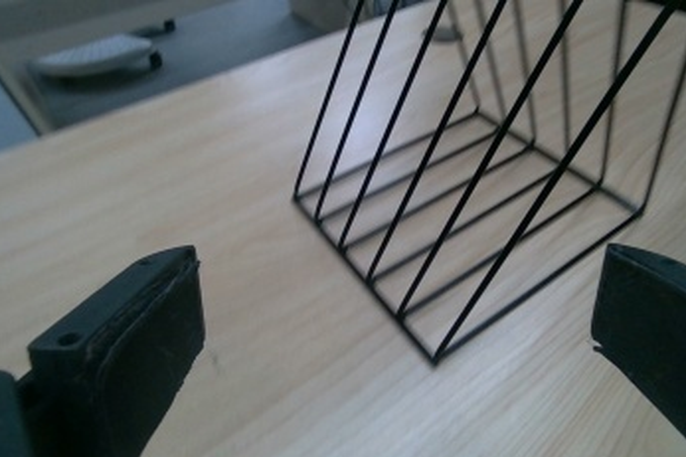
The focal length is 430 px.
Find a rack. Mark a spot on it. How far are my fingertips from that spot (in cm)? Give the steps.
Where the fingertips would meet: pixel (389, 262), depth ≈ 11.2 cm
Rack: pixel (441, 196), depth ≈ 31.3 cm
Ahead = object depth - fingertip depth = 31.3 - 11.2 = 20.1 cm
Right of the fingertips ≈ 5.8 cm
Down from the fingertips ≈ -3.6 cm
Straight-line distance = √(ahead² + right² + down²) = √(20.1² + 5.8² + (-3.6)²) = 21.2 cm
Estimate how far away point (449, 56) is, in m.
0.46
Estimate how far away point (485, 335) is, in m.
0.24
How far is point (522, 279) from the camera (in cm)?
26.5
